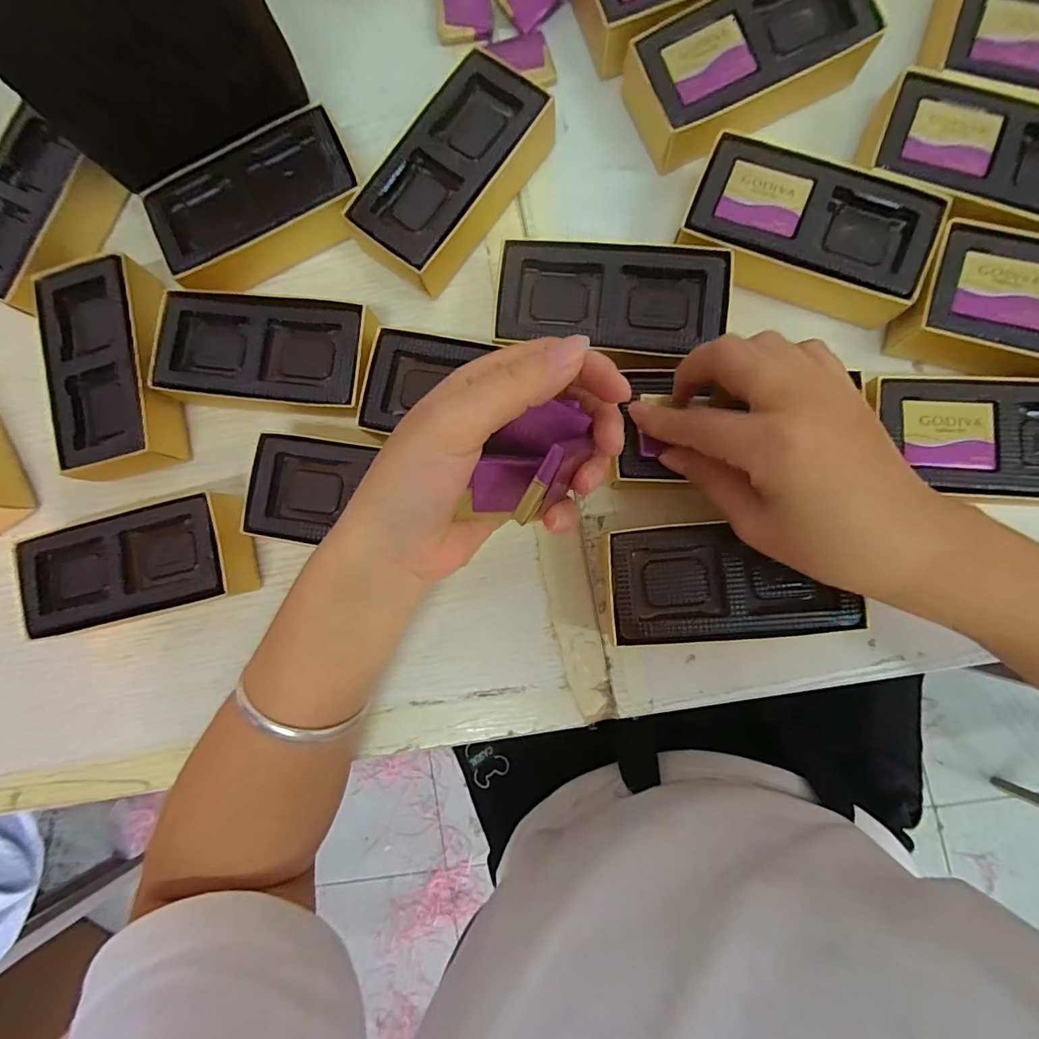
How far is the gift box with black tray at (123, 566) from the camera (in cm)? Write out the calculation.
Opposite edges: (19, 594), (254, 540)
Real size ≈ 13.3 cm
Size in pixels = √((254 - 19)² + (594 - 540)²) = 241 px
Focal length ≈ 500 px
Depth = focal length × real size / size in pixels = 500 × 13.3 / 241 = 27.6 cm
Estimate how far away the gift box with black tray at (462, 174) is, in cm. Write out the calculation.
Opposite edges: (530, 80), (386, 266)
Real size ≈ 12.8 cm
Size in pixels = √((530 - 386)² + (266 - 80)²) = 235 px
Depth = focal length × real size / size in pixels = 500 × 12.8 / 235 = 27.2 cm
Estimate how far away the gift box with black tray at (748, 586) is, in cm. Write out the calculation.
Opposite edges: (613, 617), (864, 601)
Real size ≈ 12.5 cm
Size in pixels = √((864 - 613)² + (617 - 601)²) = 252 px
Depth = focal length × real size / size in pixels = 500 × 12.5 / 252 = 24.8 cm
